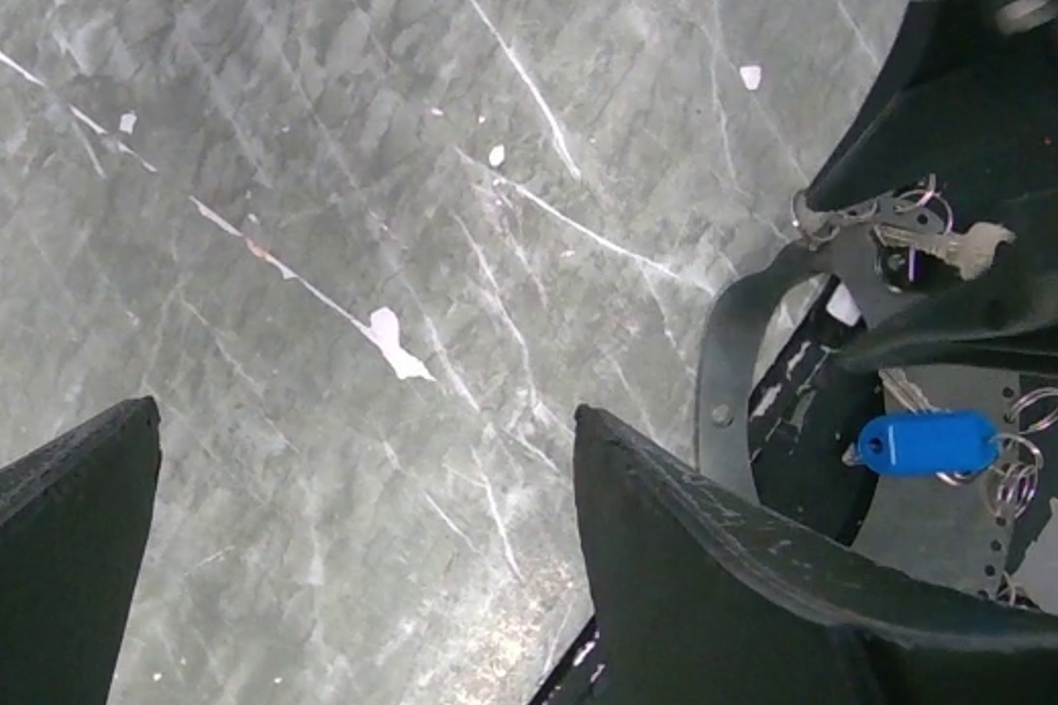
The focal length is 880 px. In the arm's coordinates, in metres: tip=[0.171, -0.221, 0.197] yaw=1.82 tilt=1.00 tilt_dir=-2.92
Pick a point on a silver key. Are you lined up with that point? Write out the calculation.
Silver key: at (959, 249)
Spot straight below the gripper: (363, 419)
Error right in the image ≈ 0.224 m
Error up in the image ≈ 0.065 m
Image right, in the arm's axes = (cos(yaw), sin(yaw)) = (cos(1.82), sin(1.82)) = (-0.247, 0.969)
Image up, in the arm's axes = (-sin(yaw), cos(yaw)) = (-0.969, -0.247)
Move = error right × image right + error up × image up = 0.224 × (-0.247, 0.969) + 0.065 × (-0.969, -0.247) = (-0.118, 0.201) m
Goal = tip + move = (0.171, -0.221) + (-0.118, 0.201) = (0.053, -0.020) m
Length of the move = √((-0.118)² + 0.201²) = 0.233 m
Lined up (within 0.02 m)? 0.233 ≥ 0.02, so no
